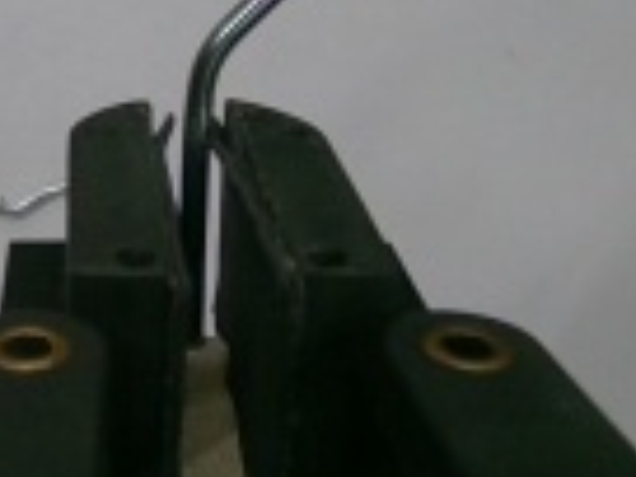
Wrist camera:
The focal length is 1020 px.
What's the range from the camera to point column 2, row 49?
A. 19.4 cm B. 27.3 cm
Answer: B. 27.3 cm
What is the depth value of point column 404, row 30?
A. 31.5 cm B. 58.8 cm C. 109.9 cm D. 16.8 cm
Answer: A. 31.5 cm
What's the camera's distance to point column 133, row 161?
A. 9.5 cm B. 5.0 cm
Answer: A. 9.5 cm
If I drew a straight line from point column 170, row 343 to point column 133, row 161, how long would it be?
A. 0.7 cm B. 2.2 cm C. 1.2 cm D. 0.4 cm
Answer: B. 2.2 cm
i need the depth for point column 540, row 67
A. 31.7 cm B. 65.8 cm
Answer: A. 31.7 cm
What's the depth to point column 399, row 381?
A. 5.2 cm B. 7.5 cm
Answer: B. 7.5 cm
Quick one: depth of point column 474, row 273?
A. 13.9 cm B. 26.6 cm
Answer: B. 26.6 cm
What's the straight distance from point column 474, row 273 over to point column 540, row 67?
A. 28.8 cm B. 15.4 cm C. 4.4 cm D. 8.2 cm
Answer: D. 8.2 cm
